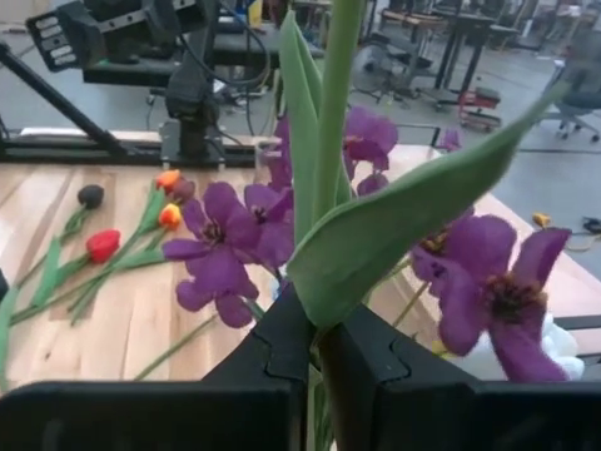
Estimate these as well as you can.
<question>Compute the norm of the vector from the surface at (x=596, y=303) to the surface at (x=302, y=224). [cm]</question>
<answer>38.5 centimeters</answer>
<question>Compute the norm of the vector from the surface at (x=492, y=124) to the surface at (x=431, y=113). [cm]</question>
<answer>58.5 centimeters</answer>
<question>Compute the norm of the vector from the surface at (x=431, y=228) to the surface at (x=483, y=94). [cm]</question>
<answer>470.7 centimeters</answer>
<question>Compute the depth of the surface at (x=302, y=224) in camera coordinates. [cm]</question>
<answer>9.3 centimeters</answer>
